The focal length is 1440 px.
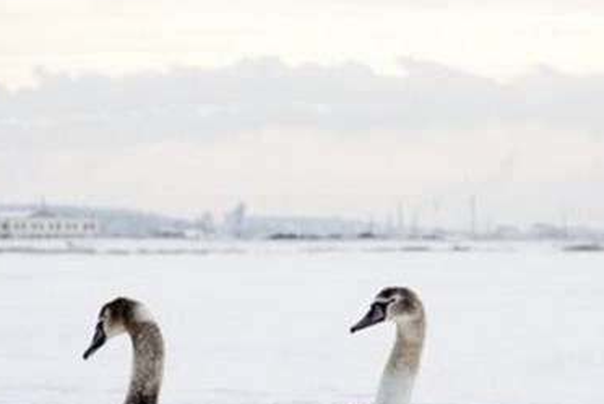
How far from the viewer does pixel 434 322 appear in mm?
28139

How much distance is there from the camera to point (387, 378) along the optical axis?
8565mm

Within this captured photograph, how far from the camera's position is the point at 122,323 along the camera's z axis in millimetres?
9233

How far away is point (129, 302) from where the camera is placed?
30.4ft

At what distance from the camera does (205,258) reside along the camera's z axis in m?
77.7
